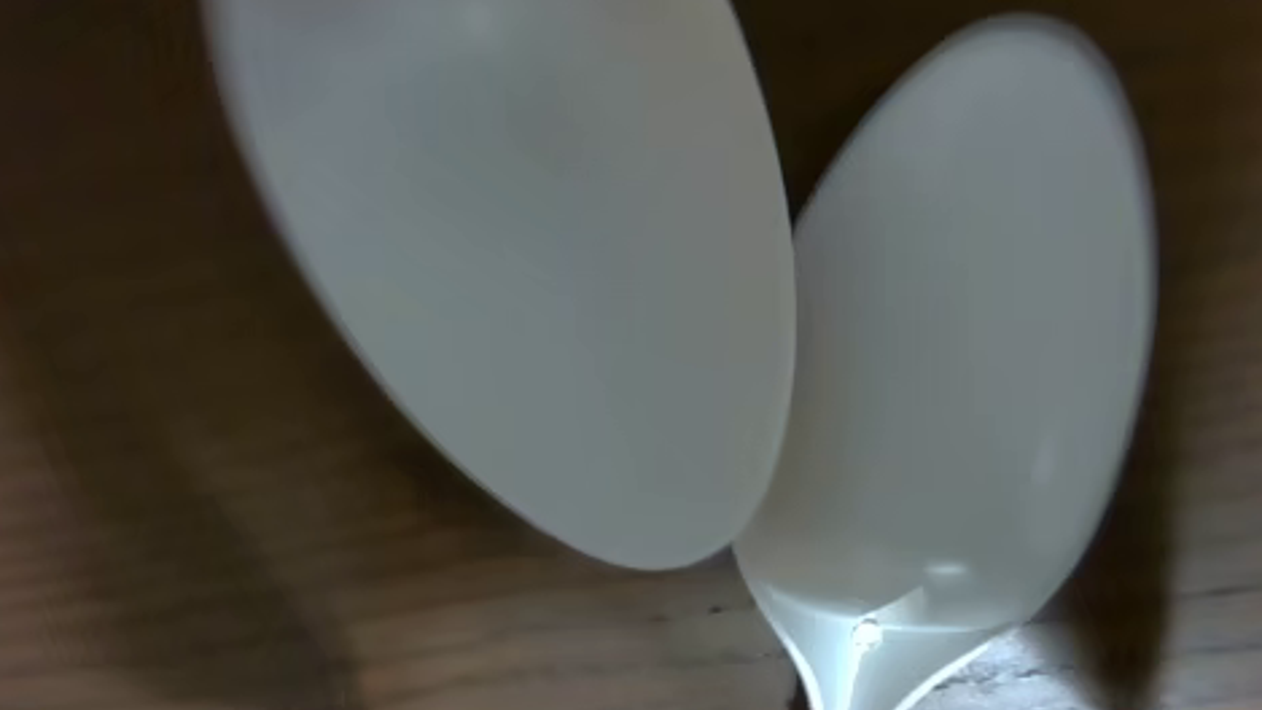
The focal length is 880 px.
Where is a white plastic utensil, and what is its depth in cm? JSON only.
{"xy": [504, 127], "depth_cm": 6.0}
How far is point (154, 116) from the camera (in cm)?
7.1
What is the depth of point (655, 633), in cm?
9.4
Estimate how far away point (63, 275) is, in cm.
7.7
